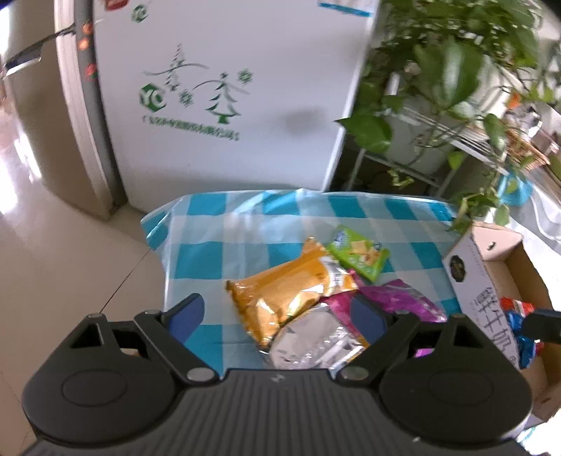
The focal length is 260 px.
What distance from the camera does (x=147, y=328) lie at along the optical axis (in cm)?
7.9

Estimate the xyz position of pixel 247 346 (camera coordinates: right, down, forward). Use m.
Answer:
(-0.029, 0.106, 0.234)

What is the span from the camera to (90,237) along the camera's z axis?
2.023 ft

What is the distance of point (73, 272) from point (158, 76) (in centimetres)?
54.0

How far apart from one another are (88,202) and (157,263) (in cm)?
30.6

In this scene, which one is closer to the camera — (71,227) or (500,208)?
(500,208)

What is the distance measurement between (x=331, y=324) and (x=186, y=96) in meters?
0.397

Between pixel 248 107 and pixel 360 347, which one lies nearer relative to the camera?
pixel 360 347

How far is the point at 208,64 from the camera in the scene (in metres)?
0.318

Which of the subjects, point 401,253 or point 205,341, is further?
point 401,253

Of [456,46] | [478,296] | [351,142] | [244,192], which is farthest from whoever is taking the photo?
[351,142]

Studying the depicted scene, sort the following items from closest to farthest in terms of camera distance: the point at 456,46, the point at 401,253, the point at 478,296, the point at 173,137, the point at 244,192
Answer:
the point at 456,46, the point at 478,296, the point at 401,253, the point at 244,192, the point at 173,137

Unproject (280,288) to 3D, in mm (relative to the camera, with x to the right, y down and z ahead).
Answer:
(3, 47, 229)

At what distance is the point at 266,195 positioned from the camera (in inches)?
15.79

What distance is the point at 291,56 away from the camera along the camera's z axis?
0.280 m

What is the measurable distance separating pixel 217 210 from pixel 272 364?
0.232 meters

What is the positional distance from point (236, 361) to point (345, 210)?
28.2 centimetres

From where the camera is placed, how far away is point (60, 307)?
18.61 inches

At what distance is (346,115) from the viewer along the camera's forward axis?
0.320 metres

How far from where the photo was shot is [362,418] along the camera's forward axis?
4.3 centimetres

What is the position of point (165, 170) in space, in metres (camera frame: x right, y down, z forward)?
(-0.241, -0.142, 0.515)

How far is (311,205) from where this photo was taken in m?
0.402

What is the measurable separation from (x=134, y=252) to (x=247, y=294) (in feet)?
1.708
